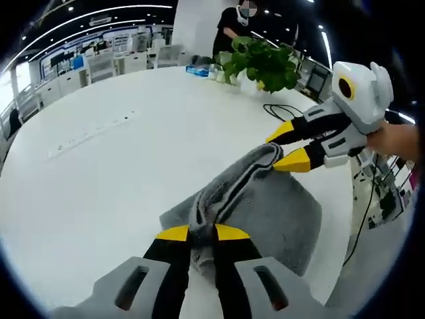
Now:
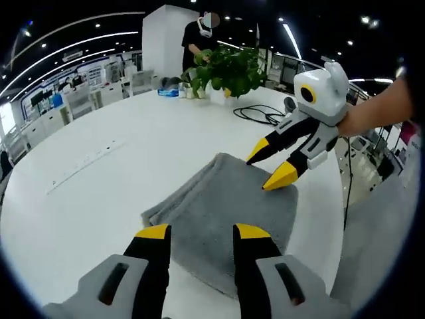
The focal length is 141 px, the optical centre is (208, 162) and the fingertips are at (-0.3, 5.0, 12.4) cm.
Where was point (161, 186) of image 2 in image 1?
[177, 173]
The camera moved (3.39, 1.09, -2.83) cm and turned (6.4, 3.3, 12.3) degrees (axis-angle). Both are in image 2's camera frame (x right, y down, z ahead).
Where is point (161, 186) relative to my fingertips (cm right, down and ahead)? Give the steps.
In image 1: (177, 173)
Lens distortion: too large to triangulate
Depth by eye ≈ 24.7 cm
Right of the camera ≈ -8.6 cm
Down from the camera ≈ 4.4 cm
From the fingertips = (right, down, depth) − fingertips = (-8.6, 4.4, 24.7) − (-0.3, 5.0, 12.4) = (-8.3, -0.6, 12.3) cm
Between the fingers? no
